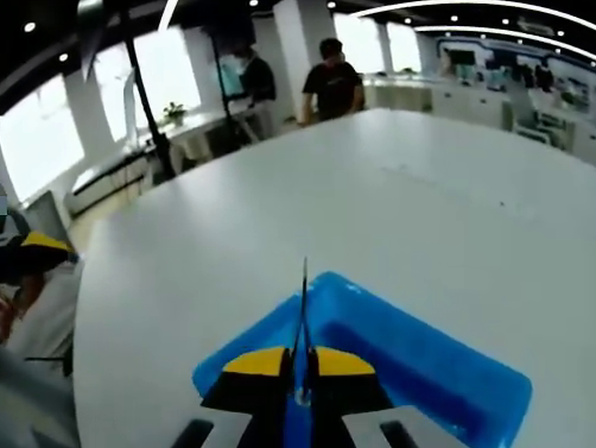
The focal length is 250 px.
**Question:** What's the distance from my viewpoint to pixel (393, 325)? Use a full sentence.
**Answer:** Pixel (393, 325) is at a depth of 14 cm.

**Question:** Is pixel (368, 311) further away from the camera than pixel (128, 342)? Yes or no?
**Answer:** No

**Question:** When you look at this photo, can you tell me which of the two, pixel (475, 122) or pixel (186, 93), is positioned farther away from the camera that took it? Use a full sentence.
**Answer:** Comparing pixel (186, 93) and pixel (475, 122), the more distant object is pixel (186, 93).

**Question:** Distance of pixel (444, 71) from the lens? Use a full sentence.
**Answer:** Along the camera's viewing axis, pixel (444, 71) is 364 cm out.

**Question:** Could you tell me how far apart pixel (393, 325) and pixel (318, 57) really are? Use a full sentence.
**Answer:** The 3D distance between pixel (393, 325) and pixel (318, 57) comes to 378 cm.

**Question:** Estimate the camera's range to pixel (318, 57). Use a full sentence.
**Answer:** Looking through the camera, pixel (318, 57) is about 302 cm away.

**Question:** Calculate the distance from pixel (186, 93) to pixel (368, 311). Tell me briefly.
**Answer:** Straight-line distance, pixel (186, 93) to pixel (368, 311): 418 cm.

